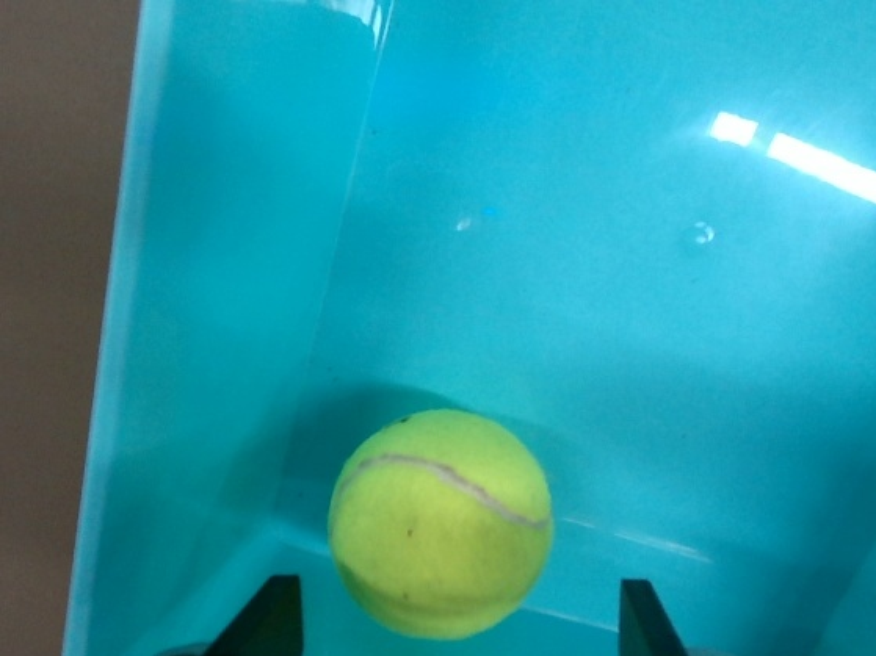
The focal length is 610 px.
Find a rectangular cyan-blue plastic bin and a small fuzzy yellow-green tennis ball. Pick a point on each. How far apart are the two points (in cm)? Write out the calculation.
Rectangular cyan-blue plastic bin: at (658, 204), depth: about 18.7 cm
Small fuzzy yellow-green tennis ball: at (439, 522), depth: about 15.9 cm
Difference across the image: about 11.2 cm
Depth difference = 18.7 - 15.9 = 2.8 cm
Distance = sqrt(difference across the image^2 + depth difference^2) = sqrt(11.2^2 + 2.8^2) = 11.5 cm
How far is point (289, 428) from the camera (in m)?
0.20
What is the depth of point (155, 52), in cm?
9.0
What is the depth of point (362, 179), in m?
0.18
